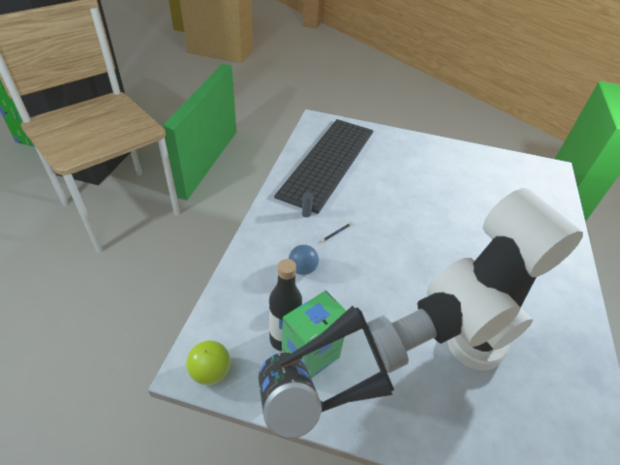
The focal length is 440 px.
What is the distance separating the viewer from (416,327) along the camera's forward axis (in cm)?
60.5

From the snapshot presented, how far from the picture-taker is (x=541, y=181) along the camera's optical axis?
51.12 inches

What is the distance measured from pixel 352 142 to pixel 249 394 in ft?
2.71

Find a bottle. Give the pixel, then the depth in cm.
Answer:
(283,300), 75.5 cm

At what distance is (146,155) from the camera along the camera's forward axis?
7.889 feet

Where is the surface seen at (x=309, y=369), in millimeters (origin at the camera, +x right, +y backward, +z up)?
(-1, -792, -248)

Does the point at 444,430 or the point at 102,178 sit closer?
the point at 444,430

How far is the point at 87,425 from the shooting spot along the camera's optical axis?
141.5cm

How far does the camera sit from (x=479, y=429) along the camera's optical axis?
0.78 m

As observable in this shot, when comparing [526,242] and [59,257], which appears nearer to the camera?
[526,242]

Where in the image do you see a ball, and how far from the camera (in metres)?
(304, 259), 0.954 metres

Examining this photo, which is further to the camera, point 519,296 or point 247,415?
point 247,415

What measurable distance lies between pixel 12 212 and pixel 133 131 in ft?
2.62

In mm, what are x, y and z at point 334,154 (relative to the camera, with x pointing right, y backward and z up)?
(73, -1301, 232)

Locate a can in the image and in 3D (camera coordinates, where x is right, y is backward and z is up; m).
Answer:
[288,397], at (-0.027, -0.545, -0.206)

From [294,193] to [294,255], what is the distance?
0.26m

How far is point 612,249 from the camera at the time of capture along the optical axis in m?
2.12

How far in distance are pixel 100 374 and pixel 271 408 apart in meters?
1.24

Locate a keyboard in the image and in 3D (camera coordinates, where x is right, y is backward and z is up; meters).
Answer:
(325, 165), at (0.043, -1.263, 0.194)

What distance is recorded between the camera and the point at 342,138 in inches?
53.67

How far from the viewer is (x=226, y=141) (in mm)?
2481
